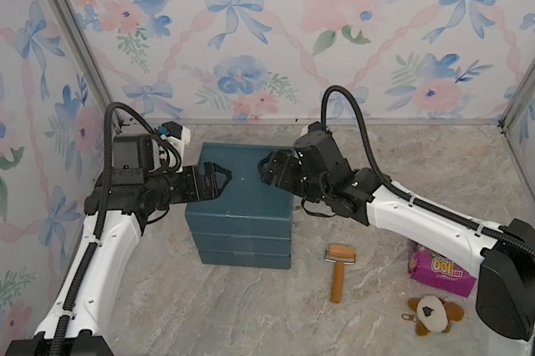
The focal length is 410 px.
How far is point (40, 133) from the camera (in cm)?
91.1
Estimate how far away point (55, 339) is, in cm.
40.4
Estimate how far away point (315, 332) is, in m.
0.856
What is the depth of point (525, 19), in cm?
101.7
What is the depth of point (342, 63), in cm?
112.4
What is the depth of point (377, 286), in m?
0.917
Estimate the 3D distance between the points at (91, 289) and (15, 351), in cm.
8.7
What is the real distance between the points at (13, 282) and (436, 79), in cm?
112.8
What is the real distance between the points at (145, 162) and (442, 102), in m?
0.918
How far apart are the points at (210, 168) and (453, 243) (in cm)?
41.2
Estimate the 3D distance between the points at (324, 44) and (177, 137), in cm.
52.6
